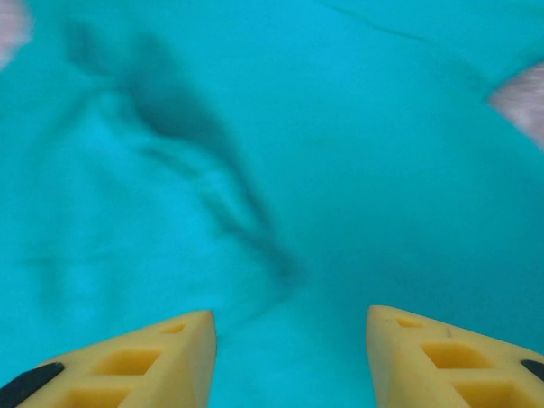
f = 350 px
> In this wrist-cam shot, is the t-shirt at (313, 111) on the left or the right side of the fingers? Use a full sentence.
For alignment with the t-shirt at (313, 111), the direction of travel is right.
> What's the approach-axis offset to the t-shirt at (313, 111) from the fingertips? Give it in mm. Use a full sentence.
Ignoring sideways offset, the t-shirt at (313, 111) is ahead of the fingertips along the gripper's pointing direction by 110 mm.
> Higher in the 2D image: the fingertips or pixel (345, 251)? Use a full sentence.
Pixel (345, 251) is higher in the 2D image.
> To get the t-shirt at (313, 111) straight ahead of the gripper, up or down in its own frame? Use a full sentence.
In the gripper's own frame, the vertical direction toward the t-shirt at (313, 111) is up.
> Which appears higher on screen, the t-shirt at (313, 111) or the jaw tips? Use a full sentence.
The t-shirt at (313, 111) is higher in the image.
